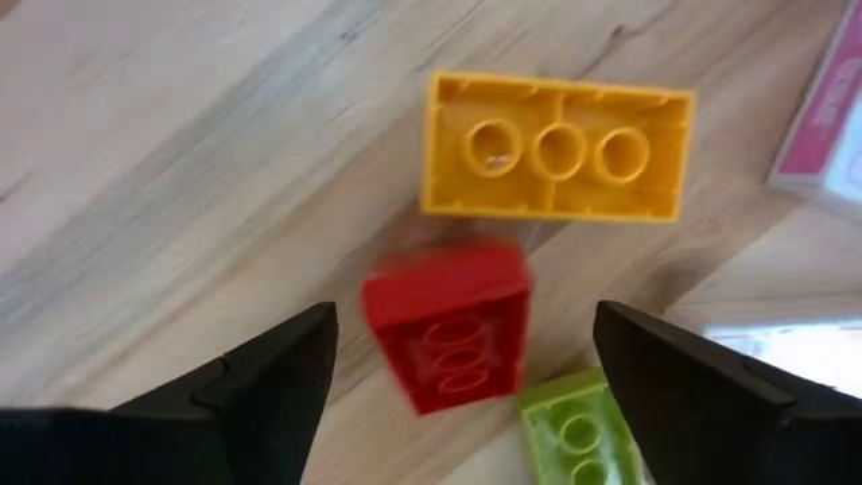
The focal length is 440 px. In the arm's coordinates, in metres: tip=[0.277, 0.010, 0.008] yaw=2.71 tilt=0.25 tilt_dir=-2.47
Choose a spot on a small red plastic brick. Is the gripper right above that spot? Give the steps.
Small red plastic brick: at (449, 328)
Where the gripper would land: (474, 322)
Error right in the image ≈ -0.008 m
Error up in the image ≈ 0.003 m
Image right, in the arm's axes = (cos(yaw), sin(yaw)) = (cos(2.71), sin(2.71)) = (-0.908, 0.418)
Image up, in the arm's axes = (-sin(yaw), cos(yaw)) = (-0.418, -0.908)
Move = error right * image right + error up * image up = -0.008 * (-0.908, 0.418) + 0.003 * (-0.418, -0.908) = (0.006, -0.006) m
Target = tip + move = (0.277, 0.010) + (0.006, -0.006) = (0.283, 0.004) m
Distance to move = sqrt(0.006^2 + (-0.006)^2) = 0.008 m
Lined up (within 0.02 m)? 0.008 < 0.02, so yes
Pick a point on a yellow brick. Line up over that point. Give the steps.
Yellow brick: at (559, 146)
Where the gripper would land: (474, 322)
Error right in the image ≈ 0.020 m
Error up in the image ≈ 0.043 m
Image right, in the arm's axes = (cos(yaw), sin(yaw)) = (cos(2.71), sin(2.71)) = (-0.908, 0.418)
Image up, in the arm's axes = (-sin(yaw), cos(yaw)) = (-0.418, -0.908)
Move = error right * image right + error up * image up = 0.020 * (-0.908, 0.418) + 0.043 * (-0.418, -0.908) = (-0.036, -0.031) m
Target = tip + move = (0.277, 0.010) + (-0.036, -0.031) = (0.241, -0.021) m
Distance to move = sqrt((-0.036)^2 + (-0.031)^2) = 0.048 m
Lined up before moving (within 0.02 m)? 0.048 >= 0.02, so no
